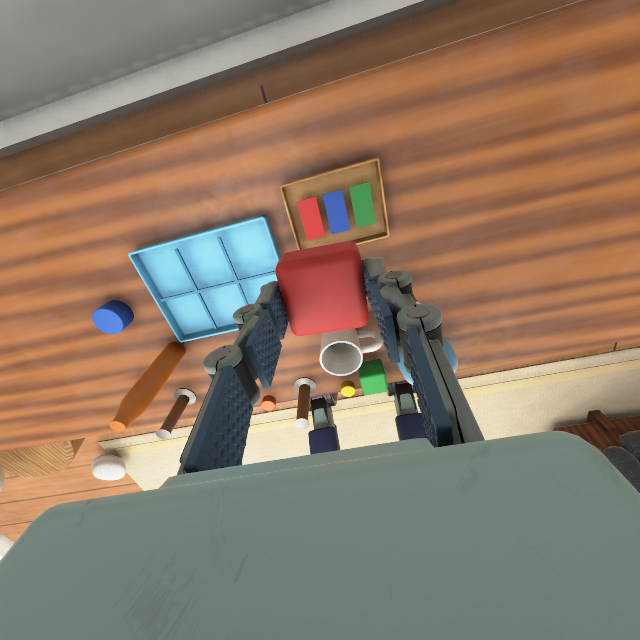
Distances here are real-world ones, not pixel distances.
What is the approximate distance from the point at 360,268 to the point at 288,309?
49mm

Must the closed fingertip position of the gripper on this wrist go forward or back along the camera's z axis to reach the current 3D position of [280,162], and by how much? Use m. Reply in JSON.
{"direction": "forward", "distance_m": 0.210}

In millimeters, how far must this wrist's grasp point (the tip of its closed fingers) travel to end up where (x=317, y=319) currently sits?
13

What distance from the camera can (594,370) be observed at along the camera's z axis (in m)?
1.44

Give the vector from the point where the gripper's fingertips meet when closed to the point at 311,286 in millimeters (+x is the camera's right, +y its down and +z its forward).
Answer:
(-7, -9, -3)

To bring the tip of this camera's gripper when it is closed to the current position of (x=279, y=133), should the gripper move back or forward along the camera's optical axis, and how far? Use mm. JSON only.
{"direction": "forward", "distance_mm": 194}

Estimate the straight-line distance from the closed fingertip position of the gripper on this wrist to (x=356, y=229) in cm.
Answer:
27.9

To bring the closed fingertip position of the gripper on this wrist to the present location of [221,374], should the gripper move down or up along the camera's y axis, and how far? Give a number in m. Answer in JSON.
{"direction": "down", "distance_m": 0.031}

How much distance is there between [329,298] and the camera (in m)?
0.17

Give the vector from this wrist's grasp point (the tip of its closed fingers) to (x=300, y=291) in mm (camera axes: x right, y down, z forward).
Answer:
(-14, -6, -1)

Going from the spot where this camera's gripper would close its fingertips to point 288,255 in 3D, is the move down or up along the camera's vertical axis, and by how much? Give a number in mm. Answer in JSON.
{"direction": "up", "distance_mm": 28}

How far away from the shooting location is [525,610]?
0.03m

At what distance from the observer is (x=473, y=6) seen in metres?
0.83

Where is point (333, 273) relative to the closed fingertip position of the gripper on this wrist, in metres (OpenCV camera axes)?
(0.005, -0.015, -0.007)

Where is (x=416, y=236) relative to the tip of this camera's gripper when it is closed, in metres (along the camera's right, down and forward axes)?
(0.137, -0.110, 0.254)

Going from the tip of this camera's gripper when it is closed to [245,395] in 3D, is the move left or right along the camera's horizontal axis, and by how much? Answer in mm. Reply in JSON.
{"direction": "left", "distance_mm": 32}

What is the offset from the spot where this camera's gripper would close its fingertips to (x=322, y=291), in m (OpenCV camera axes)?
(-0.001, -0.006, -0.001)

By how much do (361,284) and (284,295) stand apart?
0.148 feet

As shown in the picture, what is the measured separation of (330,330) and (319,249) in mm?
50

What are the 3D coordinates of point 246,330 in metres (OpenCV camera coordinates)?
(-0.034, 0.005, 0.136)
